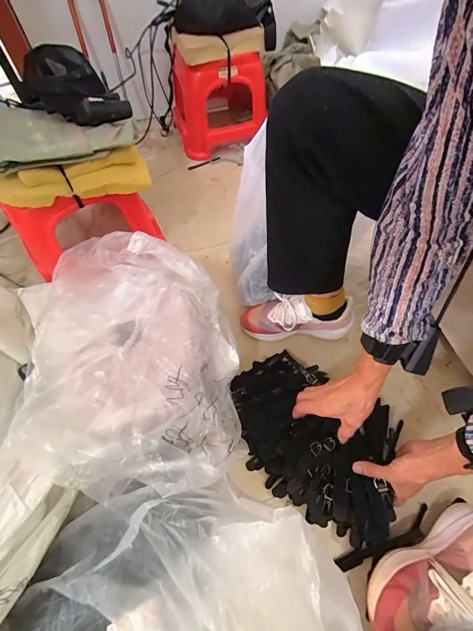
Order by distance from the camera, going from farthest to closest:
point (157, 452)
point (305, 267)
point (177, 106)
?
1. point (177, 106)
2. point (305, 267)
3. point (157, 452)

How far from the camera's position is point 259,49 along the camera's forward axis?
898mm

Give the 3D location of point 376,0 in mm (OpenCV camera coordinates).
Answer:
(437, -979, 919)

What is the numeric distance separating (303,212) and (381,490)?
1.413 feet

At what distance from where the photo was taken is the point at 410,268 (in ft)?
1.039

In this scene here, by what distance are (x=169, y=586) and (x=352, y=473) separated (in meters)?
0.289

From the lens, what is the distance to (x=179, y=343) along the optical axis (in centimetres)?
43.2

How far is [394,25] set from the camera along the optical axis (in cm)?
86.5

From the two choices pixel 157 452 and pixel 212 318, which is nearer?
pixel 157 452

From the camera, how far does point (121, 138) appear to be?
21.84 inches

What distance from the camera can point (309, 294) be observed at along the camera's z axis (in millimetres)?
535

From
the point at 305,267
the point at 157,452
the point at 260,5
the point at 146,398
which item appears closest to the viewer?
the point at 157,452

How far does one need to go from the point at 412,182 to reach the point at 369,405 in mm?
278

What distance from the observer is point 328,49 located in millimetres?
997

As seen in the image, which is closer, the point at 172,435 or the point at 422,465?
the point at 172,435

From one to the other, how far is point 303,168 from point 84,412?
1.376ft

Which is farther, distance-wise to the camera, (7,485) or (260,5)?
(260,5)

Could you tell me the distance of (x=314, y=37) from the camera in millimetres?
1026

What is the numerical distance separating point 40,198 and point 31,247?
0.586 ft

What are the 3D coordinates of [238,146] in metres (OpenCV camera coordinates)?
(0.008, -0.595, 1.043)

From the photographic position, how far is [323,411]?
435 mm

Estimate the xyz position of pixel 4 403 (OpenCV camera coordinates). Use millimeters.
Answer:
(-400, 151, 509)

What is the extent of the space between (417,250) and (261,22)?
1.019 meters
